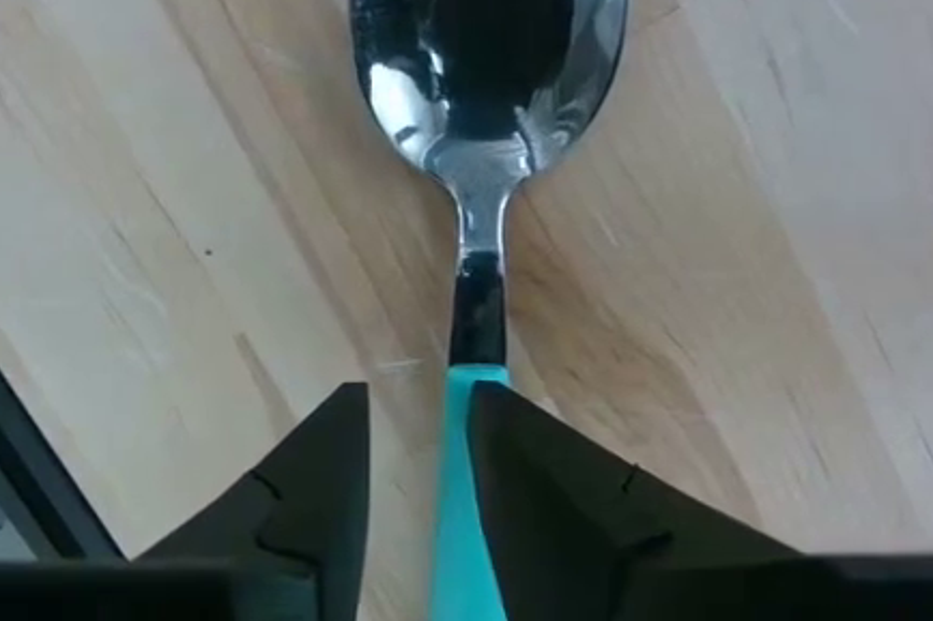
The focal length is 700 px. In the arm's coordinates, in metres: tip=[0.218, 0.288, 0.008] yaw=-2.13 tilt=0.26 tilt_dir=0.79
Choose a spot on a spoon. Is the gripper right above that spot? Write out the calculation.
Spoon: at (484, 46)
Spot straight below the gripper: (446, 388)
Offset right in the image: about 0.004 m
Offset up in the image: about 0.056 m
Image right, in the arm's axes = (cos(yaw), sin(yaw)) = (cos(-2.13), sin(-2.13)) = (-0.531, -0.848)
Image up, in the arm's axes = (-sin(yaw), cos(yaw)) = (0.848, -0.531)
Move = offset right * image right + offset up * image up = 0.004 * (-0.531, -0.848) + 0.056 * (0.848, -0.531) = (0.045, -0.033) m
Target = tip + move = (0.218, 0.288) + (0.045, -0.033) = (0.263, 0.255) m
Distance to move = sqrt(0.045^2 + (-0.033)^2) = 0.056 m
Lined up (within 0.02 m)? 0.056 >= 0.02, so no
